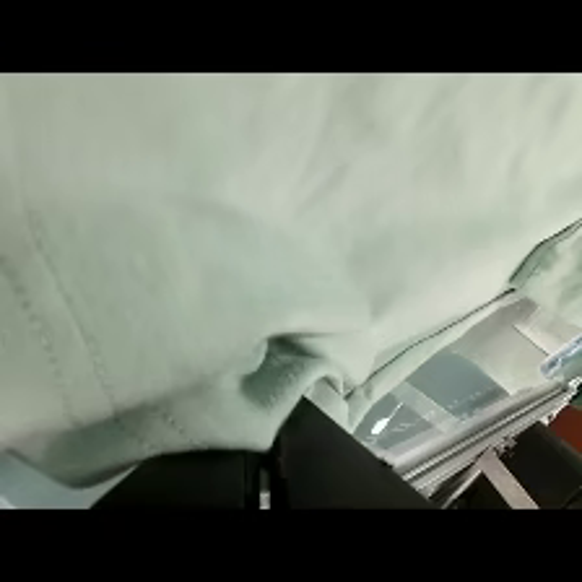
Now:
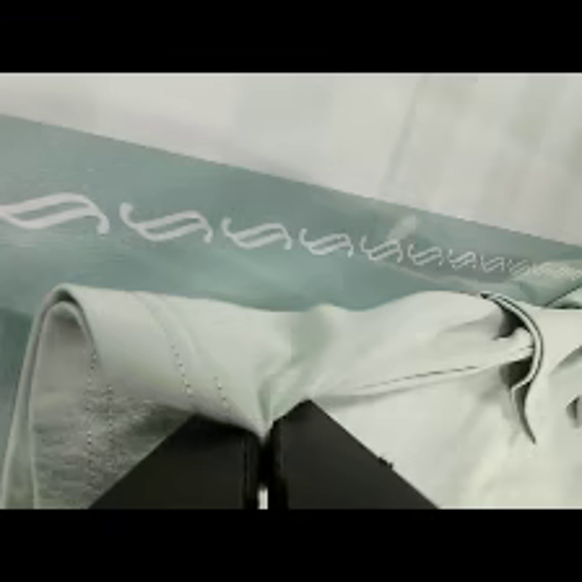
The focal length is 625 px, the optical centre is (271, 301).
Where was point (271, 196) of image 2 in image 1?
out of view
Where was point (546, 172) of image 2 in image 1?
out of view
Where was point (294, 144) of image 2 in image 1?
out of view
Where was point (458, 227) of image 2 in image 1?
out of view
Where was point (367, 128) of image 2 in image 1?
out of view
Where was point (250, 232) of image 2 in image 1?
out of view
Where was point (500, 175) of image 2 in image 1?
out of view
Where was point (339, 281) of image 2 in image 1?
out of view
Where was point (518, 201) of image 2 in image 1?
out of view
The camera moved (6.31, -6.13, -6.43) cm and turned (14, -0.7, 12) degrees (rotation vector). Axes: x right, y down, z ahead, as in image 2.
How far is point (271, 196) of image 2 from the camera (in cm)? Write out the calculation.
Match in image 1: out of view, so can't triangulate
Estimated depth ≈ 19.1 cm
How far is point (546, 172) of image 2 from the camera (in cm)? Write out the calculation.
Match in image 1: out of view, so can't triangulate
Estimated depth ≈ 32.3 cm
